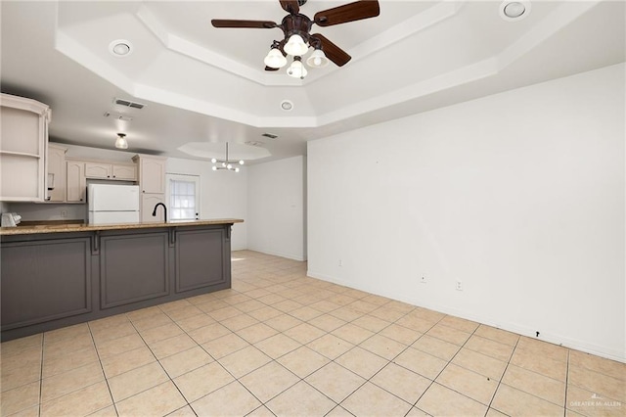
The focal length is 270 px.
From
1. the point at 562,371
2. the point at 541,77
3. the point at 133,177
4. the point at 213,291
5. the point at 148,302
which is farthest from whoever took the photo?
the point at 133,177

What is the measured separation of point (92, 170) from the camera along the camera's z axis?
5.36m

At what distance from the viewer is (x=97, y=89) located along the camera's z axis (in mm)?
2900

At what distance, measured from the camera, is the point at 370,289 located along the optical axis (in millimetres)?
4160

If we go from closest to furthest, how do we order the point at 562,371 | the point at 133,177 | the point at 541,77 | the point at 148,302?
the point at 562,371
the point at 541,77
the point at 148,302
the point at 133,177

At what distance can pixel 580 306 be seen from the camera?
2.52 m

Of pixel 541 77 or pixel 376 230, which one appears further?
pixel 376 230

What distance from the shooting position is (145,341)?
8.66 feet

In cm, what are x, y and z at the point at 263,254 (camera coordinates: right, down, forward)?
(-134, 124, 745)

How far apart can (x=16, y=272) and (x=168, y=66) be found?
2.55 m

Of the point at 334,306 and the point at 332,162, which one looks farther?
the point at 332,162

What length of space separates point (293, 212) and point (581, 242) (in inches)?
202

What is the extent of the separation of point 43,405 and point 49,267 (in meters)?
1.59

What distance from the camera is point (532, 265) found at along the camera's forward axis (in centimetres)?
277

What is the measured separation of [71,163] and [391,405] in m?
6.41

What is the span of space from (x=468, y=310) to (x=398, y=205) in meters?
1.52

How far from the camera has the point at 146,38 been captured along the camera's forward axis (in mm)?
2570

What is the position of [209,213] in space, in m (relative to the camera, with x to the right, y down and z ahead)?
(-2.77, 0.14, 7.37)

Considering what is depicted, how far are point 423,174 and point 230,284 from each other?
332 centimetres

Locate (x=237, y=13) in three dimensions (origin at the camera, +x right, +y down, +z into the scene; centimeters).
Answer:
(-67, -172, 241)

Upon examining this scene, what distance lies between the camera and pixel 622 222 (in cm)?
236

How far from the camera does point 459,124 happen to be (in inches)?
129

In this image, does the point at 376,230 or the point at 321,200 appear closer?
the point at 376,230
